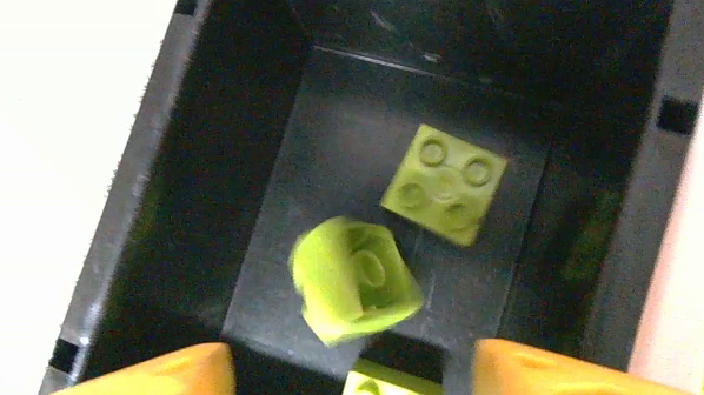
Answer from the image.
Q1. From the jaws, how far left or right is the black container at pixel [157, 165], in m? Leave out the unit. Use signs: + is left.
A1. +0.05

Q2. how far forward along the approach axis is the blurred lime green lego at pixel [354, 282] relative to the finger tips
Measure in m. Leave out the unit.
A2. 0.05

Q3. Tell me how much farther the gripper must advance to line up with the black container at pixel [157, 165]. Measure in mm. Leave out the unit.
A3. 34

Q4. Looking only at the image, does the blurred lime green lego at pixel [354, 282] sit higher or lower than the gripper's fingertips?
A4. higher

